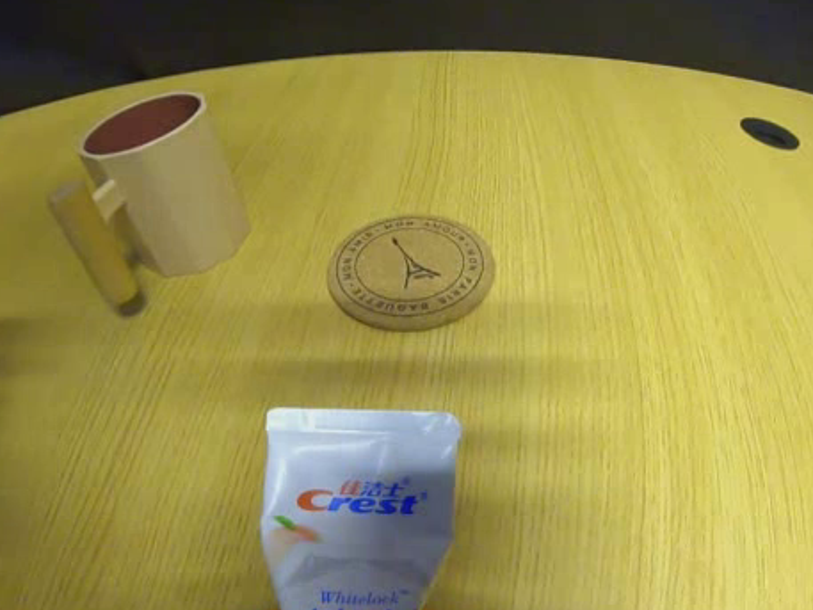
To push the cup aside, should the gripper travel along the right or left part of the frame? left
Which way should the wrist camera pan, left or right, to bring the cup to the middle of the image? left
